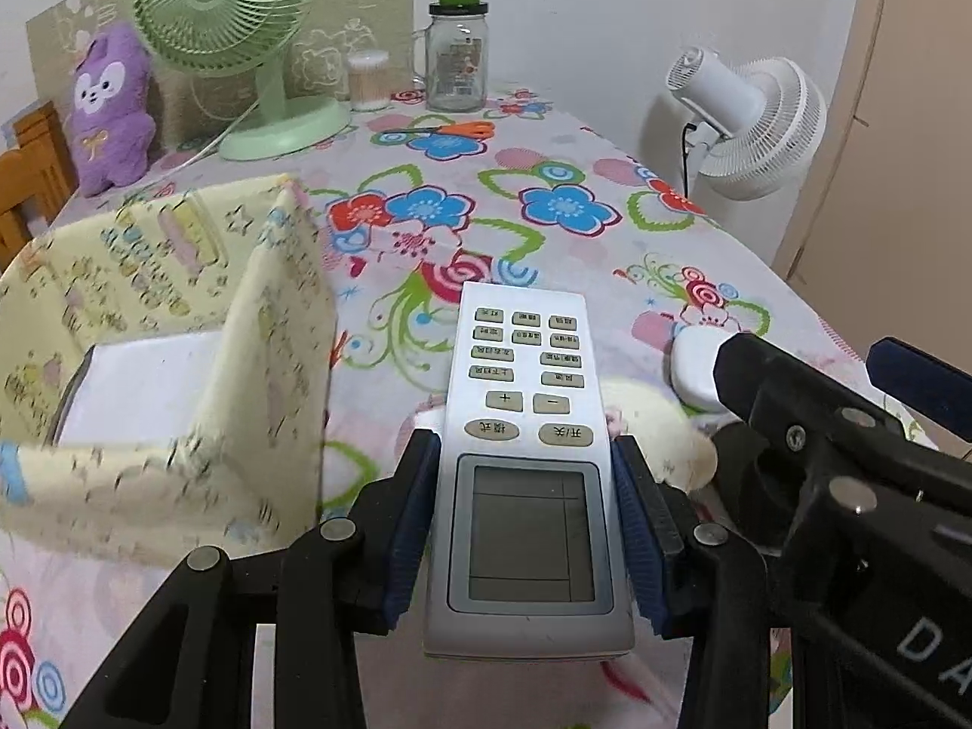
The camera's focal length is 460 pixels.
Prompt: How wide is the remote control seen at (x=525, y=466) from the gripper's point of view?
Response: 1.7 inches

